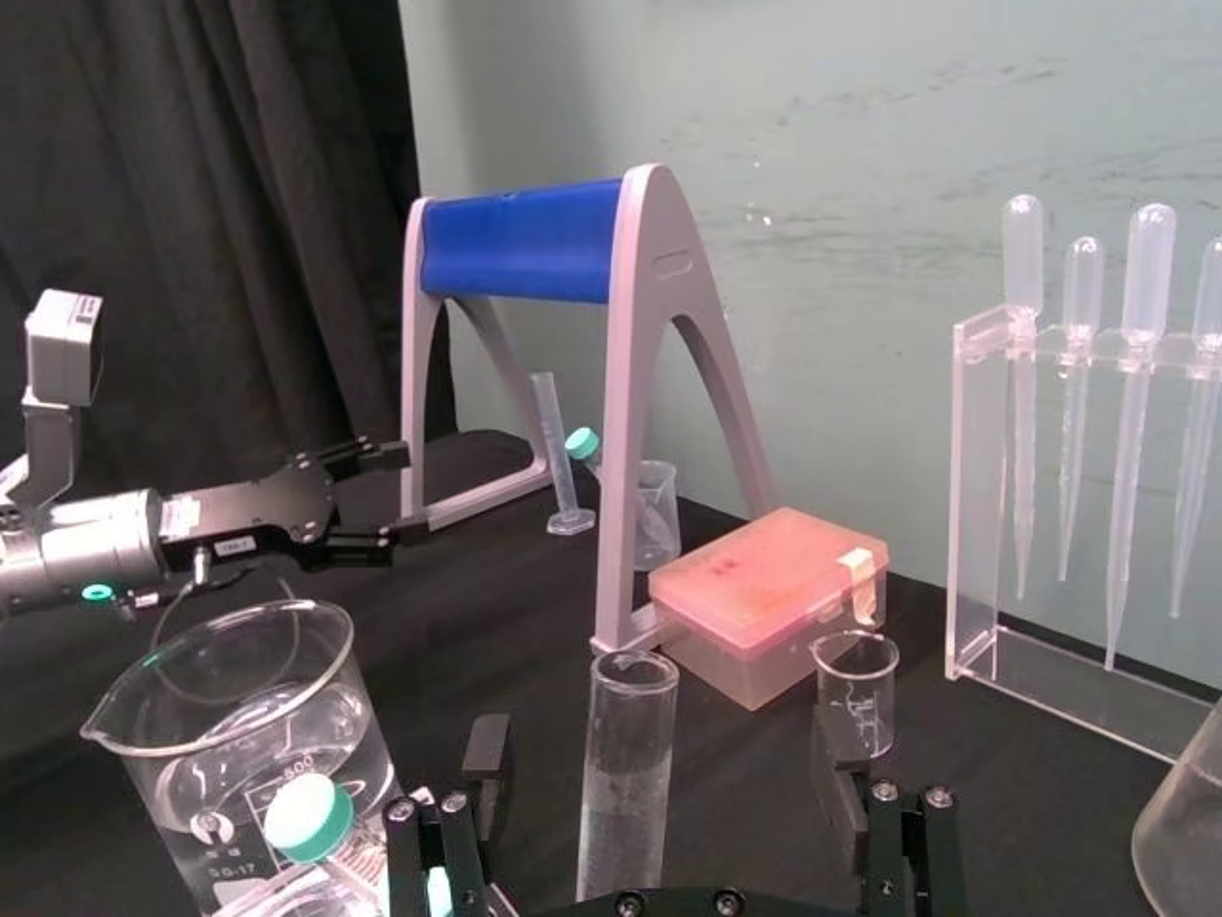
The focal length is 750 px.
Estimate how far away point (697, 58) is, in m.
0.819
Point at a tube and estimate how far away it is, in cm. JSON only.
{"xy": [627, 765], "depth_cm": 14.7}
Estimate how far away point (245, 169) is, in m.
0.979
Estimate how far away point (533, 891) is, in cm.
31.7
